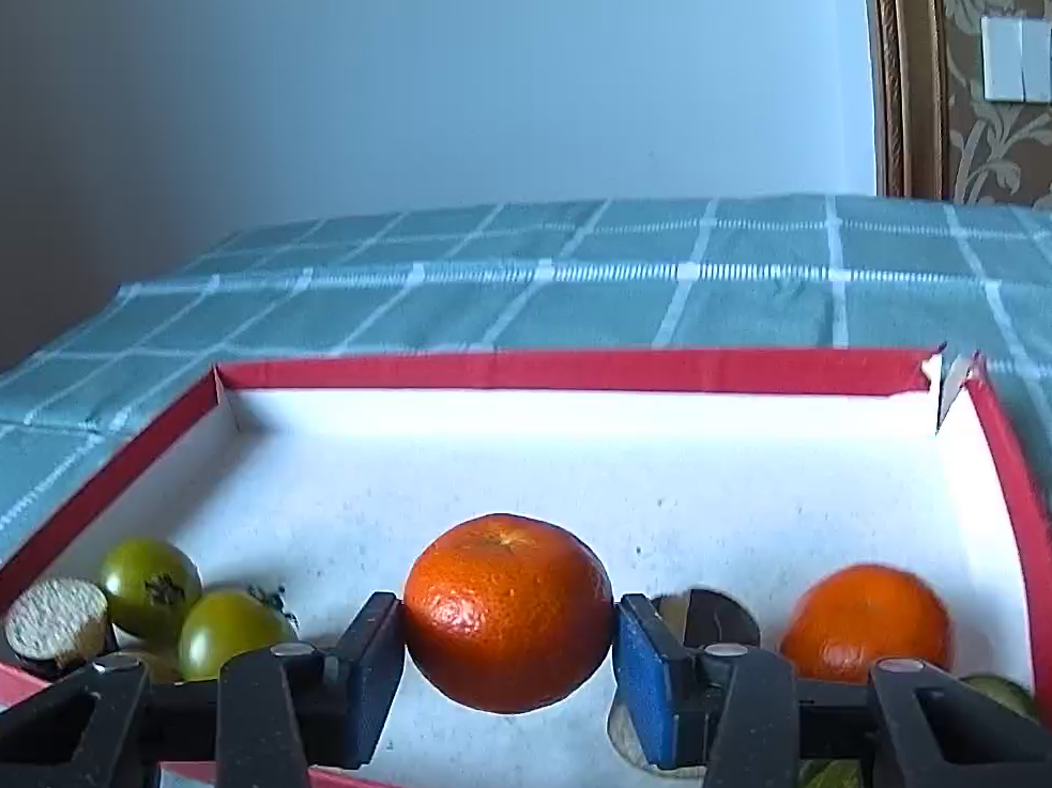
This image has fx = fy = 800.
- What's the grasp width for the orange fruit seen at [506, 598]? [cm]
- 3.2 cm
- Report the depth value at the green tomato seen at [150, 578]. [cm]
- 22.6 cm
